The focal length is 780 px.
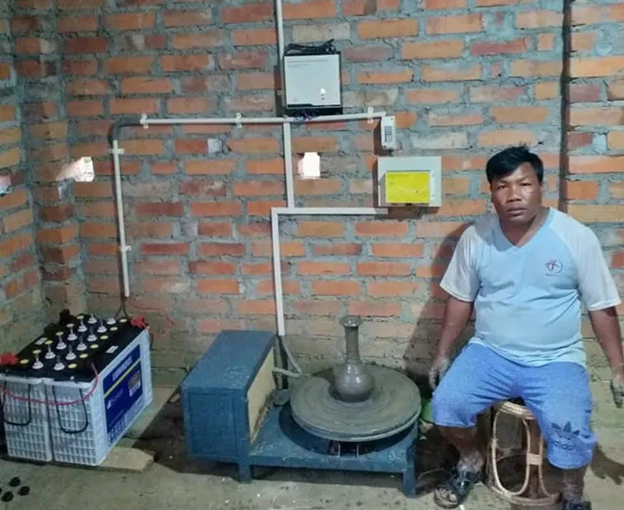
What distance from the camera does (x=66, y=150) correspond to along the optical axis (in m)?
3.01

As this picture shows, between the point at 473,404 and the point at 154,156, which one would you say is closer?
the point at 473,404

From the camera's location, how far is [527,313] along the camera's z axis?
2.40m

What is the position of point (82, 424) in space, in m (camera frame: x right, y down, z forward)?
(-0.77, 0.56, 2.60)

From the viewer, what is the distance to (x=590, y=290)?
2.37 meters

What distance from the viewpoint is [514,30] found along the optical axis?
101 inches

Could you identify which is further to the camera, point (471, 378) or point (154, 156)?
point (154, 156)

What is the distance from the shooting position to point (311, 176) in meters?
2.85

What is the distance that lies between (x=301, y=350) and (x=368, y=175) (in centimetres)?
74

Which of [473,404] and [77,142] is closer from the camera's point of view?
[473,404]

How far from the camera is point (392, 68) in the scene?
2684mm

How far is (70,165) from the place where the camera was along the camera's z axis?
9.92 feet

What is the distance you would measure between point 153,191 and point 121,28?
1.99ft

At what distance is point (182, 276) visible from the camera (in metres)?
3.05

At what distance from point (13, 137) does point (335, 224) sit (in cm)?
124

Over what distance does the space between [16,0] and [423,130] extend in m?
1.56

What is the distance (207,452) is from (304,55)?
1.38 meters

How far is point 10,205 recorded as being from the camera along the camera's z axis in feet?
9.53

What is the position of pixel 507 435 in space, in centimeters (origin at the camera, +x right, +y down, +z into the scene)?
(64, 59, 257)

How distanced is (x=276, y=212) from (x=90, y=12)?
100 cm

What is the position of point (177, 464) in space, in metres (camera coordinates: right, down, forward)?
(-0.47, 0.72, 2.70)
